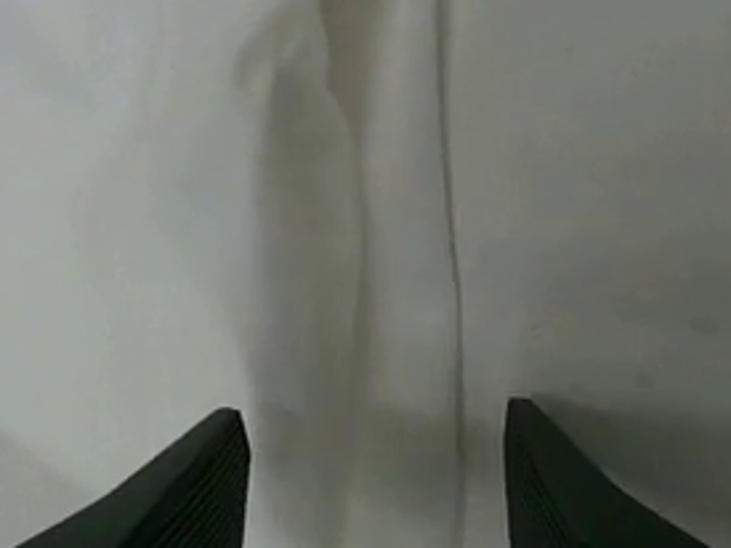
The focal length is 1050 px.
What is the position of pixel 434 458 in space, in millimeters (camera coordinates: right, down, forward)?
(11, 29, 164)

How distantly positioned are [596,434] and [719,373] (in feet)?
0.070

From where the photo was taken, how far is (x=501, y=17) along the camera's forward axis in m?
0.137

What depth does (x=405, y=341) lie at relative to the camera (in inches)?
6.41

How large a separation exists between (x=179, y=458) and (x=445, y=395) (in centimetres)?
5.0

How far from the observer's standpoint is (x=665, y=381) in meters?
0.133

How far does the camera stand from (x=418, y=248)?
0.156m

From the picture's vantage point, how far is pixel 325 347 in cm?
17.0

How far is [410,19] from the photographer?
5.77 inches

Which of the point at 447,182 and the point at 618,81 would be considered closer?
the point at 618,81

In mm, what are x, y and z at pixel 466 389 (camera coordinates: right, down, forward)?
(15, 17, 156)

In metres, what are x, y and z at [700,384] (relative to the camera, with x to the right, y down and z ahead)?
(0.042, 0.014, 0.130)

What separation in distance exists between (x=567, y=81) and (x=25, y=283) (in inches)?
5.70

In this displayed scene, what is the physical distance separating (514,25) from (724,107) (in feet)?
0.100

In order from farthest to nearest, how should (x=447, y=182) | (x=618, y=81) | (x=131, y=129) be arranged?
(x=131, y=129), (x=447, y=182), (x=618, y=81)

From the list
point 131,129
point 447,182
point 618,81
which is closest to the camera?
point 618,81

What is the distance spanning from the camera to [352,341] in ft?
0.553

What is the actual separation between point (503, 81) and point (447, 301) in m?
0.034

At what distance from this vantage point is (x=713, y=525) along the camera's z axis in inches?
5.22

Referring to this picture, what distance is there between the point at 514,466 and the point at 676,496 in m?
0.022

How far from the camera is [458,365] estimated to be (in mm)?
156

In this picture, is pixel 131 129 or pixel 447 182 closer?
pixel 447 182
